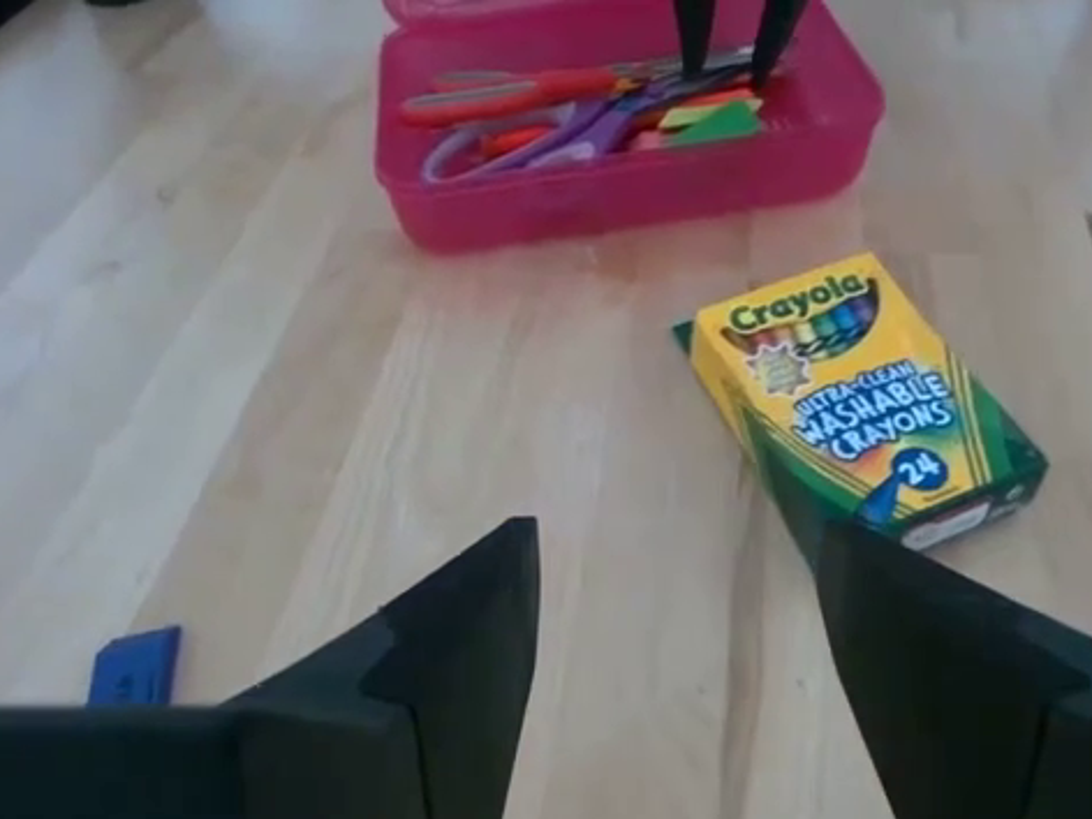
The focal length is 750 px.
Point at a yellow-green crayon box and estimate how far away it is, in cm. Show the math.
Position in the image: (882, 443)
Edges: (788, 279), (945, 541)
Size in the image = sqrt((945 - 788)**2 + (541 - 279)**2) = 305 px
Real size ~ 10.1 cm
Depth = focal length * real size / size in the image = 750 * 10.1 / 305 = 24.8 cm
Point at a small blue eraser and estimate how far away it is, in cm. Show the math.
Position in the image: (133, 674)
Edges: (93, 666), (174, 666)
Size in the image = 174 - 93 = 81 px
Real size ~ 2.4 cm
Depth = focal length * real size / size in the image = 750 * 2.4 / 81 = 22.2 cm
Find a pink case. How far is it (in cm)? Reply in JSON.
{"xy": [780, 165], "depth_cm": 31.2}
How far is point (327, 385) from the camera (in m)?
0.29
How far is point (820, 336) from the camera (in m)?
0.25
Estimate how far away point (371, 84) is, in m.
0.41
